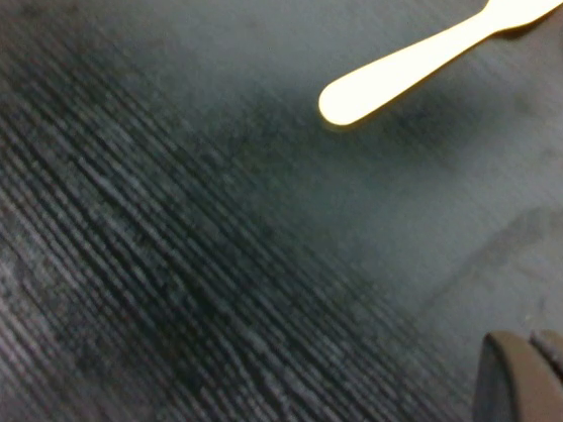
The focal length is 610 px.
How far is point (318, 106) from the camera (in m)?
0.315
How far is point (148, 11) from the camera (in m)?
0.324
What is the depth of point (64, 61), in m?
0.312
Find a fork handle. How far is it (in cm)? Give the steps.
Position in the image: (365, 89)
Opposite edges: (397, 51), (415, 83)
Size in the image = √((415 - 397)² + (83 - 51)²) = 37 px
Real size ≈ 2.0 cm
Depth = focal length × real size / size in the image = 610 × 2.0 / 37 = 33.0 cm
